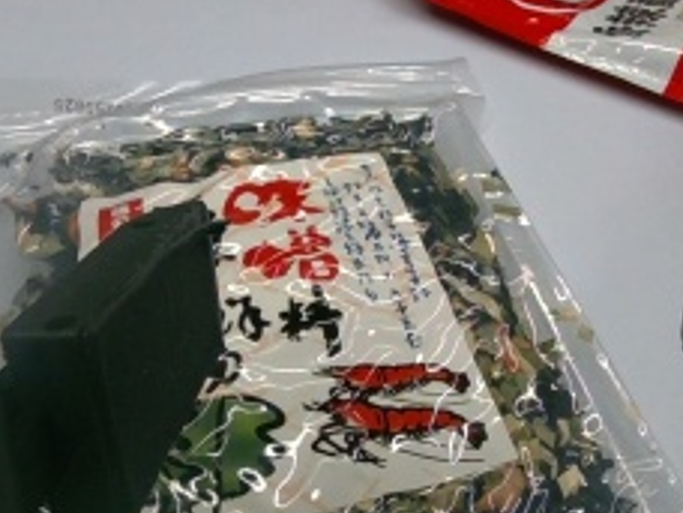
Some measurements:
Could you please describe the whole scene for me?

A clear bag filled with dried, flaky pieces in dark green and beige lies on a pale surface, with a label showing red and black characters, two red shrimp and a green leafy shape. A dark, blocky part, probably a gripper finger, covers the left side of the label. Part of a red and white package is visible in the top right corner.

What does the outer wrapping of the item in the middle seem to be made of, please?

Clear, shiny plastic.

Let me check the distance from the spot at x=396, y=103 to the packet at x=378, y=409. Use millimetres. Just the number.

139

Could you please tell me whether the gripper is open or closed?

It can't be told for sure; only one dark finger-like part is visible.

